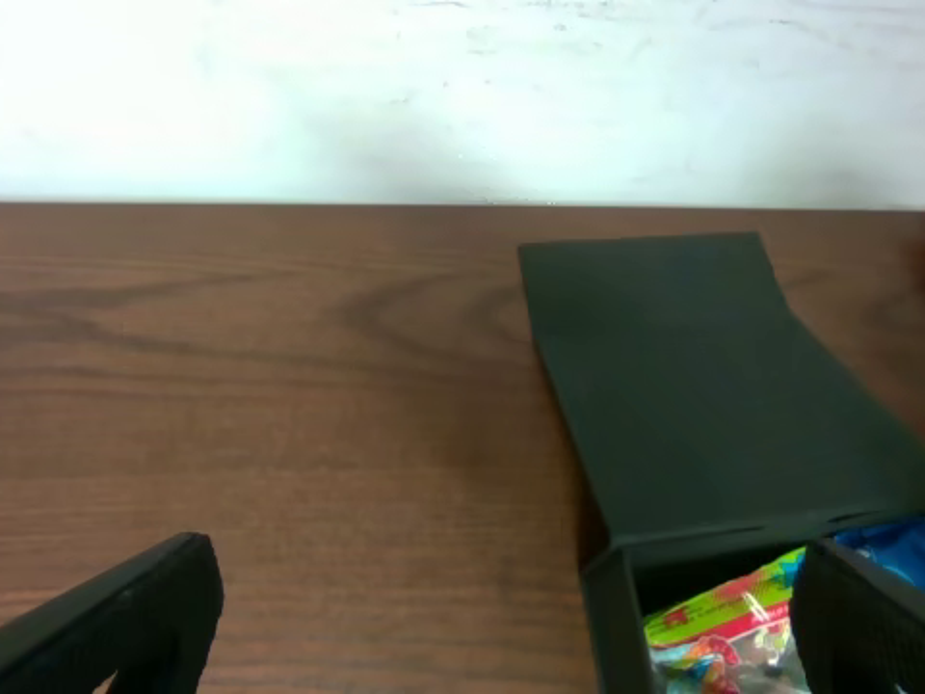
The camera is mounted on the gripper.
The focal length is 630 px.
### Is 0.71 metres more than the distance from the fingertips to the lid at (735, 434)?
yes

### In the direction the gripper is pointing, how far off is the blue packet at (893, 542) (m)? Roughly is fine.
That'd be 0.19 metres.

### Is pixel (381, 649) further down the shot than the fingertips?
Yes.

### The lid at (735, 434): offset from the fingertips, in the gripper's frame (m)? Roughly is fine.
The TCP reaches the lid at (735, 434) after a tool-frame translation of 0.14 metres right, 0.13 metres down and 0.23 metres forward.

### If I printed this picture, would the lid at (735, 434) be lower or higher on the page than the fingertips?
The lid at (735, 434) is higher in the picture.

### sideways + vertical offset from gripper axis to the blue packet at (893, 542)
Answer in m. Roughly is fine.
In the gripper's frame, pointing the fingers straight at the blue packet at (893, 542) calls for a shift of 0.22 metres right and 0.18 metres down.

